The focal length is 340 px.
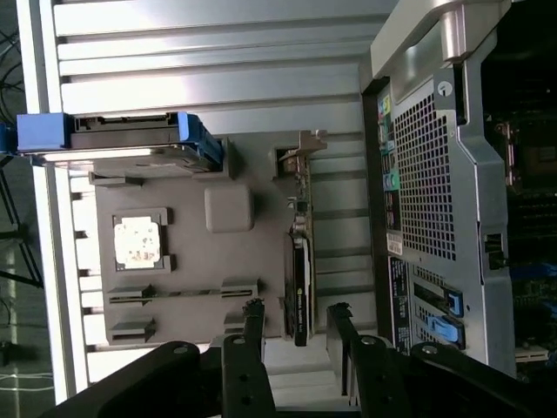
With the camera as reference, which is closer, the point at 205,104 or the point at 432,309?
the point at 432,309

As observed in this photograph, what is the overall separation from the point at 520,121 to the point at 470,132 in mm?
189

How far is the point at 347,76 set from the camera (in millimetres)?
348

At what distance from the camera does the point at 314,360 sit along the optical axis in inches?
14.11

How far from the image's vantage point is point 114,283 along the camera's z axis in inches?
13.51

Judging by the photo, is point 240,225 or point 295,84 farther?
point 295,84

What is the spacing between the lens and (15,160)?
1166mm

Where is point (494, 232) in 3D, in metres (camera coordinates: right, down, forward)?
(0.120, 0.010, 0.188)

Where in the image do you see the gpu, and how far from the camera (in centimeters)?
(298,262), 27.4 centimeters

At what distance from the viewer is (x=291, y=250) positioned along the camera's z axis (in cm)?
28.0

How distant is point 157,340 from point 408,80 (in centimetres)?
33.4

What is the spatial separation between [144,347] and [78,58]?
1.010ft

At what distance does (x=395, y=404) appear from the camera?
7.4 cm

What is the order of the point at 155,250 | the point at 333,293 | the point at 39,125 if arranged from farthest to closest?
the point at 333,293 > the point at 155,250 > the point at 39,125

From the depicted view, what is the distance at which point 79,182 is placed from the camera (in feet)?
1.153

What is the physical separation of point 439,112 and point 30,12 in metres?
0.407

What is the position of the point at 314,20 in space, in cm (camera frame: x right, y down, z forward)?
(3.8, -19.7, 34.7)

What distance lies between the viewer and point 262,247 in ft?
1.148
